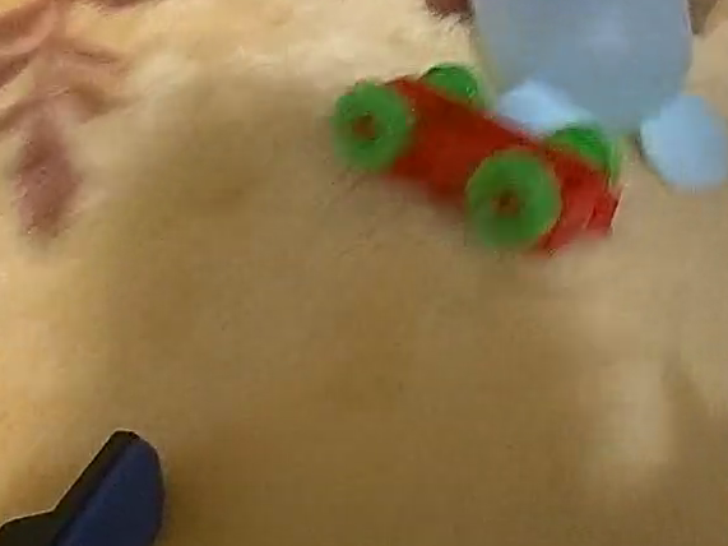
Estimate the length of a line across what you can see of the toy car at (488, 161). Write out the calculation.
Real size ≈ 6.6 cm
Opposite edges: (346, 94), (613, 220)
Size in the image = sqrt((613 - 346)^2 + (220 - 94)^2) = 295 px
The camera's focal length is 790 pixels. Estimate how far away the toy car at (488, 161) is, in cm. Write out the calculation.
Distance from the camera = focal length * real size / size in the image = 790 * 6.6 / 295 = 17.7 cm
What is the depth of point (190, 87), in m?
0.202
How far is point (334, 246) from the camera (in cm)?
16.3
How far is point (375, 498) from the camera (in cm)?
12.3
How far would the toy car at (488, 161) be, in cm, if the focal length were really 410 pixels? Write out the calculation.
Distance from the camera = focal length * real size / size in the image = 410 * 6.6 / 295 = 9.2 cm
